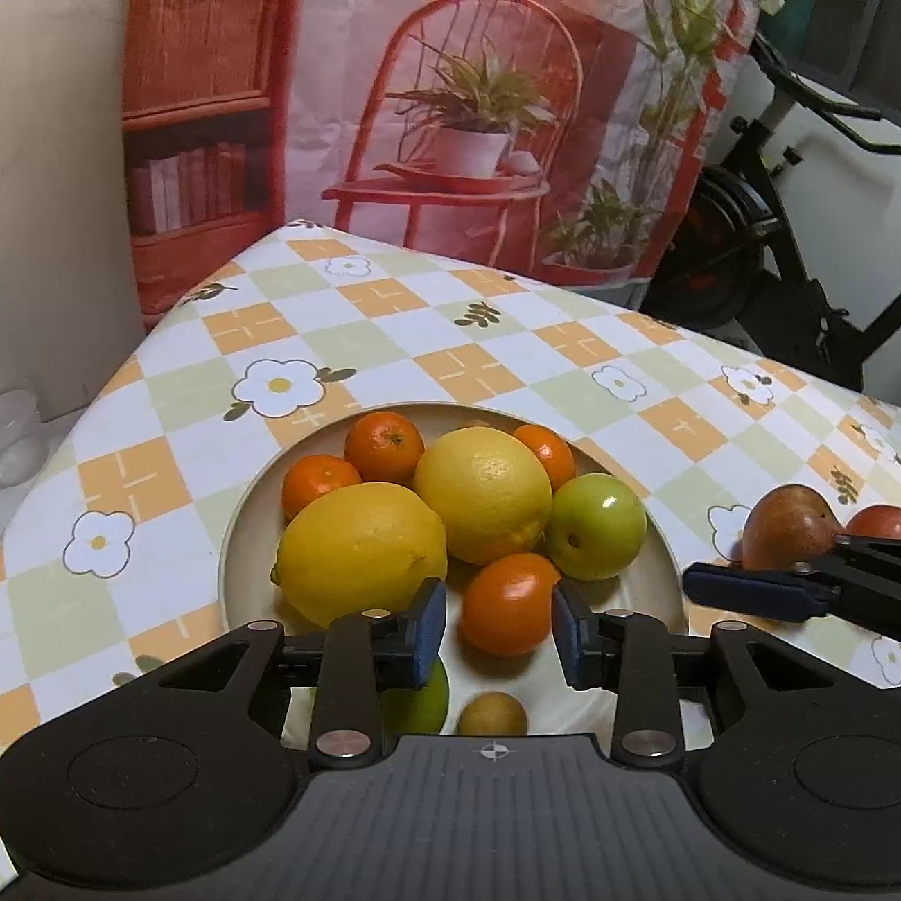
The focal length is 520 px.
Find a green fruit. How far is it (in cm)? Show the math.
Location: (596, 528)
Edges: (584, 581), (610, 475)
Span in the image = √((610 − 584)² + (581 − 475)²) = 109 px
Physical span ≈ 4.8 cm
Depth = focal length × physical span / span in the image = 520 × 4.8 / 109 = 22.9 cm
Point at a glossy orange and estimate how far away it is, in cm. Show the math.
Location: (506, 602)
Edges: (498, 658), (518, 554)
Span in the image = √((518 − 498)² + (658 − 554)²) = 106 px
Physical span ≈ 4.1 cm
Depth = focal length × physical span / span in the image = 520 × 4.1 / 106 = 20.1 cm
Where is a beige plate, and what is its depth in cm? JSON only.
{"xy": [242, 528], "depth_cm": 19.2}
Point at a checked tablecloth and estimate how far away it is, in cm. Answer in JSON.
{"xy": [436, 360], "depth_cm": 34.2}
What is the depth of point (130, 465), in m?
0.223
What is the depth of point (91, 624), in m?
0.164
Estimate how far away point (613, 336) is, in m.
0.432
